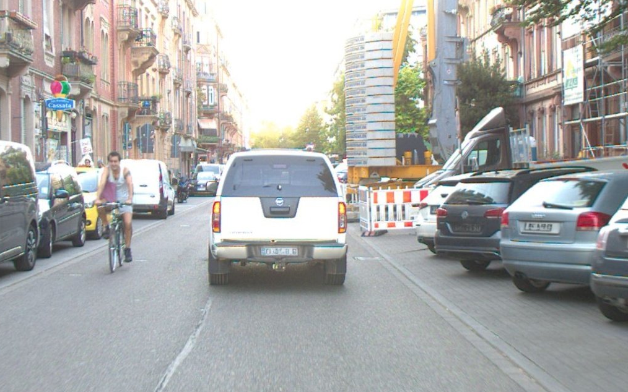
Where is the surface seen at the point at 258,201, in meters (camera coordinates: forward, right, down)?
(12.44, -0.69, 0.06)

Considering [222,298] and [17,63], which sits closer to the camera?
[222,298]

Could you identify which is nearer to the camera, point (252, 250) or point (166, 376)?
point (166, 376)

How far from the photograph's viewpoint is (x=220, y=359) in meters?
7.96

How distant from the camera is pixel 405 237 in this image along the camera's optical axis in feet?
72.3

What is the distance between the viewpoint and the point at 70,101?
32633 mm

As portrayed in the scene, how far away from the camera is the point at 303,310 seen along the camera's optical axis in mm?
10884

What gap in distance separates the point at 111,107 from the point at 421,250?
30.1 m

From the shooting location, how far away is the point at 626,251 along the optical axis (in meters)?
9.45

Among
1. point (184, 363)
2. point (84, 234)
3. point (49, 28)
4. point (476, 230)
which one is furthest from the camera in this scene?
point (49, 28)

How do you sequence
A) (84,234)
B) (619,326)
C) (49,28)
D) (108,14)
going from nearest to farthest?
(619,326), (84,234), (49,28), (108,14)

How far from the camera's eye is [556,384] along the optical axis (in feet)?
23.3

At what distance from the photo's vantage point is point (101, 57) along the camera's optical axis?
4372 cm

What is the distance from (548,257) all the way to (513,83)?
3925cm

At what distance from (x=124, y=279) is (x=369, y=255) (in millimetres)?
5752

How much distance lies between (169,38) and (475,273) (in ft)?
193

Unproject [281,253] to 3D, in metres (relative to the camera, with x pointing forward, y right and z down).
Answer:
(12.46, -0.40, 0.68)

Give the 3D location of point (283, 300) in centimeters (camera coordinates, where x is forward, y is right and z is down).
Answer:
(1169, -35, 116)

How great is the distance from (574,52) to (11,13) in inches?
825

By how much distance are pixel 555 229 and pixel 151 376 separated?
5636mm

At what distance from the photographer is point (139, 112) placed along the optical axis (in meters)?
52.7

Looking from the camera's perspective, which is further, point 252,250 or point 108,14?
point 108,14

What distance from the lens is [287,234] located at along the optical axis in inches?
493
